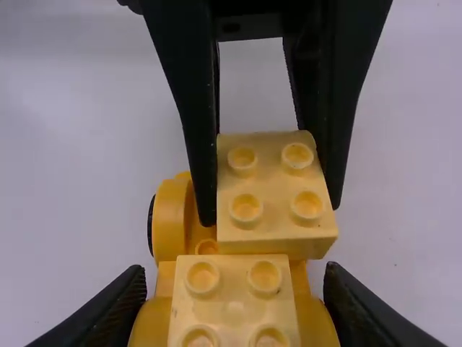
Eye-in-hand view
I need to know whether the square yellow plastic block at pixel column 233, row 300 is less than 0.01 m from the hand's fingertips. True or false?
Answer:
false
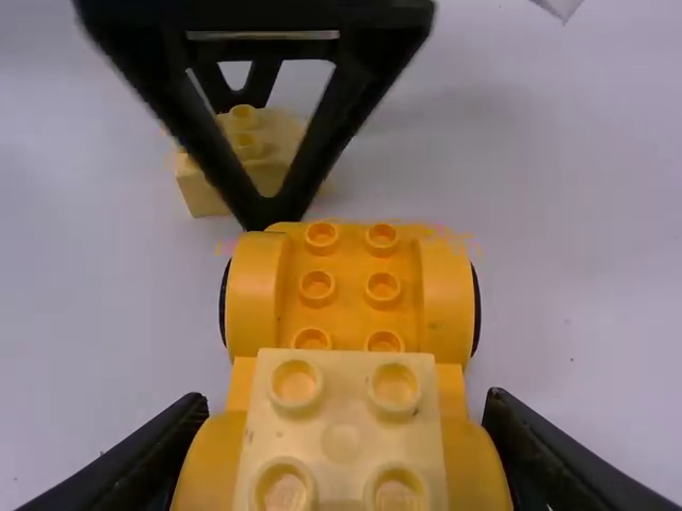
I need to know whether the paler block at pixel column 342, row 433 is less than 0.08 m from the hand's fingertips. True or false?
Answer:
true
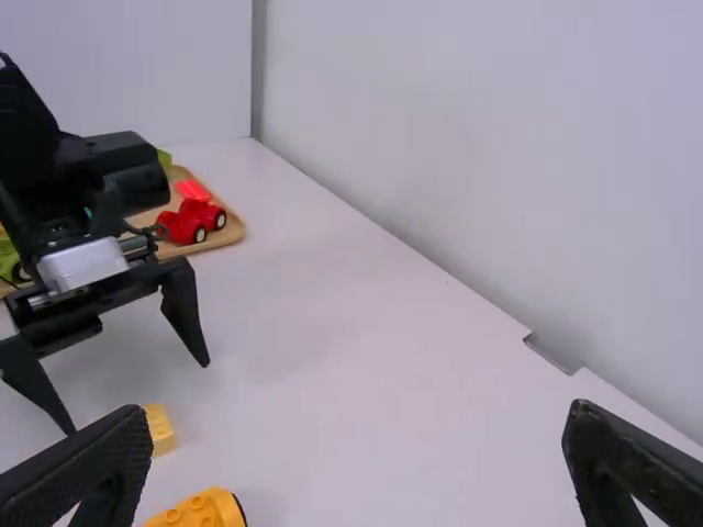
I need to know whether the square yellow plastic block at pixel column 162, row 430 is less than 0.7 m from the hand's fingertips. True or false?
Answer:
true
